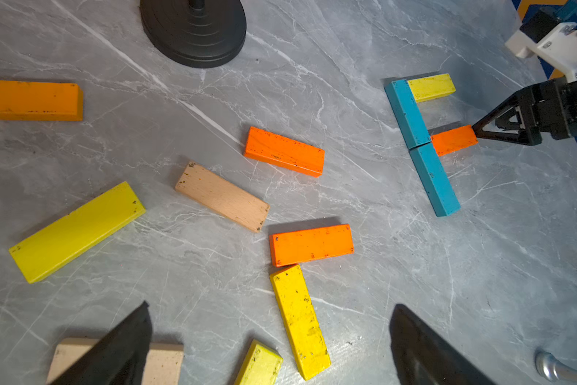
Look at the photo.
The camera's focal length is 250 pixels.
> teleop here, will the orange block at (274, 149) fit between the pads at 1 cm open? Answer yes or no.
No
> Give me a length estimate for the orange block at (274, 149). Tell me briefly.
It measures roughly 8.7 cm.
> open gripper how much for the yellow bar at (52, 246)? Tell me briefly.
Looks like 3.0 cm.
> dist the orange block at (274, 149) to the yellow bar at (52, 246)? Tell me briefly.
~20.2 cm
